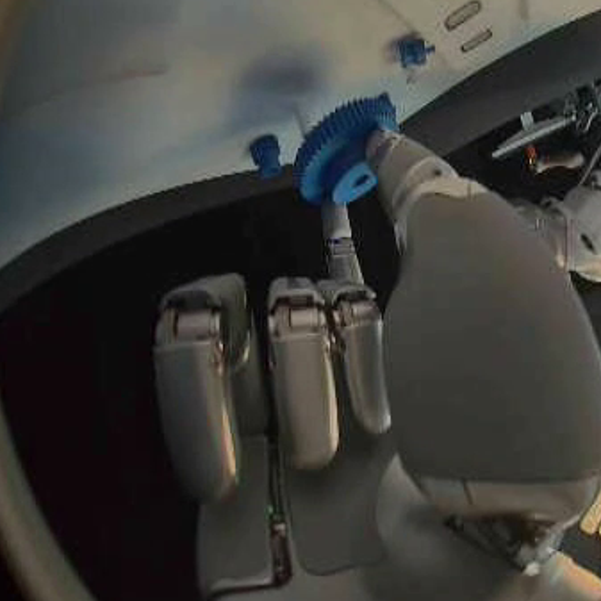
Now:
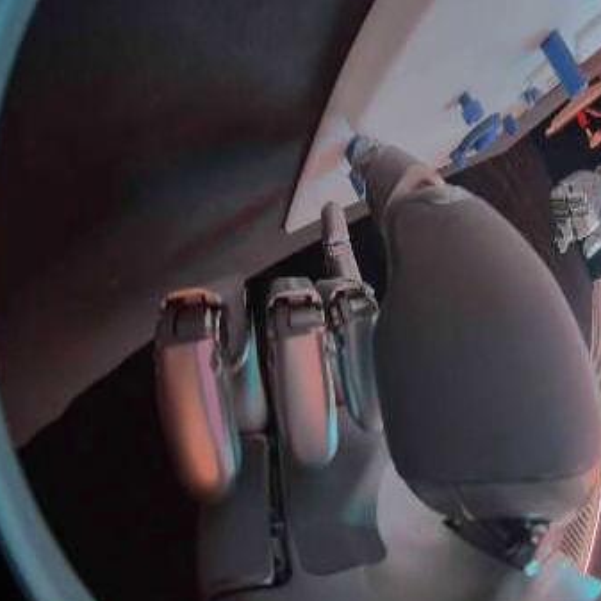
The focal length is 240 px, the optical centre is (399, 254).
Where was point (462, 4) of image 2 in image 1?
out of view
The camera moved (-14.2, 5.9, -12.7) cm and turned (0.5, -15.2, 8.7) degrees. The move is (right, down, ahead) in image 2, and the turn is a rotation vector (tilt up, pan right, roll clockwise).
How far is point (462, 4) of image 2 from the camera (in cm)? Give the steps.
In image 1: out of view, so can't triangulate
Estimated depth ≈ 6.3 cm
